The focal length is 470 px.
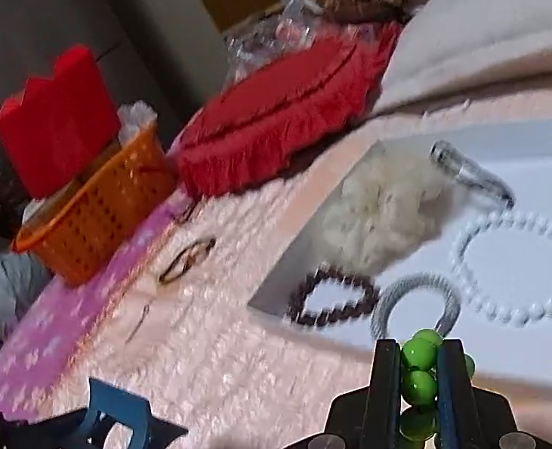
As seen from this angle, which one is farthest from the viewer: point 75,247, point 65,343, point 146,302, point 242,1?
point 242,1

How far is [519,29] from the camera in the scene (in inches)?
14.83

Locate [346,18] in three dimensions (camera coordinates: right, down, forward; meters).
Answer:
(0.134, -0.455, 0.955)

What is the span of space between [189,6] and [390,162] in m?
1.536

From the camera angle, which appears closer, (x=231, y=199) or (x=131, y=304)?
(x=131, y=304)

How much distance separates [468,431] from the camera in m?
0.076

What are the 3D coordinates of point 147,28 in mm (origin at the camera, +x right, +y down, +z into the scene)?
(-597, -823, 1845)

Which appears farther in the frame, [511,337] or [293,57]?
[293,57]

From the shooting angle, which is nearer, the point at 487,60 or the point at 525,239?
the point at 525,239

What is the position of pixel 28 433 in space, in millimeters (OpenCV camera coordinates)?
(-148, 110, 218)

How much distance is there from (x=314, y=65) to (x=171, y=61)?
1.501m

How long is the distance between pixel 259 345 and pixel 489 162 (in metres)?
0.239

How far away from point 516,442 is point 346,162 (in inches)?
16.84

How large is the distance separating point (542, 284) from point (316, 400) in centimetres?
15.4

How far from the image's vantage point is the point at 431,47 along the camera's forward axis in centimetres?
45.6

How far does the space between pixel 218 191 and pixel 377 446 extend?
567 mm

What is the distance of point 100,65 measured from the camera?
1501mm

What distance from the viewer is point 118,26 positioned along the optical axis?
1.545 m

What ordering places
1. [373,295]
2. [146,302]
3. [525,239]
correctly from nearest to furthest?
[525,239], [373,295], [146,302]

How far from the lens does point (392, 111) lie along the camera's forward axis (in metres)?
0.515

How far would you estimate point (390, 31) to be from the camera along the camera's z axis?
526mm

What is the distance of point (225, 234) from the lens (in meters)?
0.537

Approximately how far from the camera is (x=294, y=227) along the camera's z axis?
445 mm
